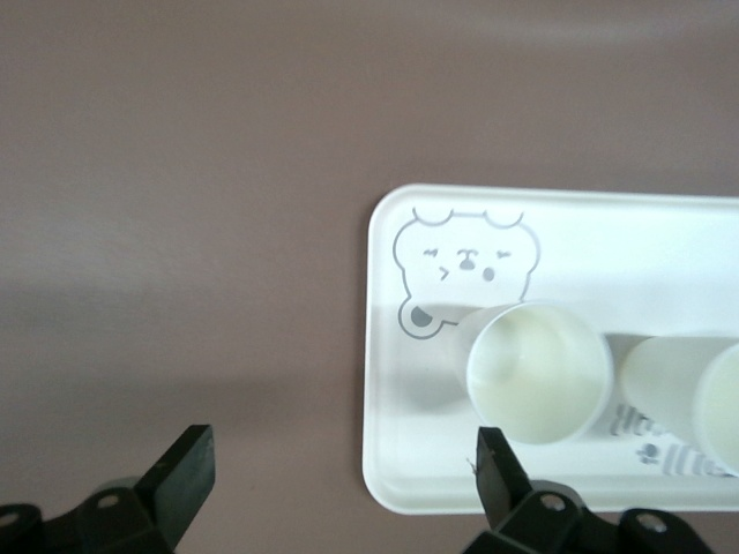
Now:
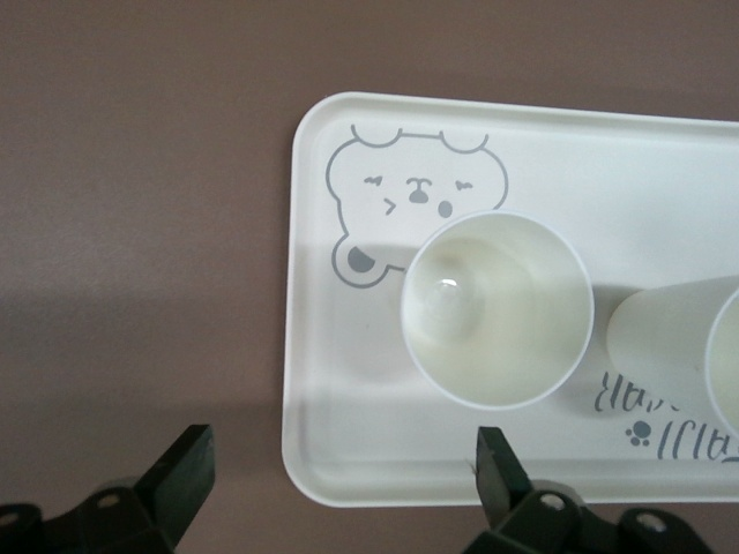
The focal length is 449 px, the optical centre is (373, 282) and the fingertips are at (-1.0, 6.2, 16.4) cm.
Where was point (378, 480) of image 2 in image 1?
[436, 492]
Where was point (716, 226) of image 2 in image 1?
[714, 283]
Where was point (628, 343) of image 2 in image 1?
[639, 381]
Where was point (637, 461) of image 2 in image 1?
[647, 476]
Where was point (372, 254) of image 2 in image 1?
[430, 312]
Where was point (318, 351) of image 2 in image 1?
[387, 389]
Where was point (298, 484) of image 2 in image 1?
[374, 495]
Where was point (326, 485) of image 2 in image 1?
[394, 496]
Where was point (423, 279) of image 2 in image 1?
[473, 335]
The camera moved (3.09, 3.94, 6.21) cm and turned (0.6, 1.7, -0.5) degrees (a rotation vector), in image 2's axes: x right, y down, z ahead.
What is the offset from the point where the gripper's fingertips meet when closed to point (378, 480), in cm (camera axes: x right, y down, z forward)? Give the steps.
Same point in image 1: (436, 492)
Lens distortion: small
Without the rotation = (436, 492) rotated by (-0.6, -1.7, 0.5) degrees = (421, 497)
Shift in x = 421 - 378 = 43 px
Pixels from centre = 421 - 373 = 48 px
Depth = (focal length * move right - pixels from centre * move ahead) / shift = (449 * 3.09 - 48 * 6.21) / 43 = (1387.41 - 298.08) / 43 = 1089.33 / 43 = 25.3 cm
Right of the camera = (x - centre x) * depth / focal length = (378 - 373) * 25.3 / 449 = 0.3 cm
Down from the camera = (y - centre y) * depth / focal length = (480 - 282) * 25.3 / 449 = 11.2 cm
From the fingertips = (right, down, depth) - fingertips = (0.3, 11.2, 25.3) - (-1.0, 6.2, 16.4) = (1.3, 5.0, 8.9) cm
Between the fingers? no
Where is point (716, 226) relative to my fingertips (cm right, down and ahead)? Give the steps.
Same point in image 1: (714, 283)
Lens distortion: small
Without the rotation = (714, 283) rotated by (-0.6, -1.7, 0.5) degrees = (693, 290)
Shift in y = 290 - 226 = 64 px
Pixels from centre = 290 - 282 = 8 px
Depth = (focal length * move down - pixels from centre * move ahead) / shift = (449 * 3.94 - 8 * 6.21) / 64 = (1769.06 - 49.68) / 64 = 1719.38 / 64 = 26.9 cm
Right of the camera ~ 20.8 cm
Down from the camera ~ -3.4 cm
From the fingertips = (right, down, depth) - fingertips = (20.8, -3.4, 26.9) - (-1.0, 6.2, 16.4) = (21.8, -9.6, 10.5) cm
Between the fingers? no
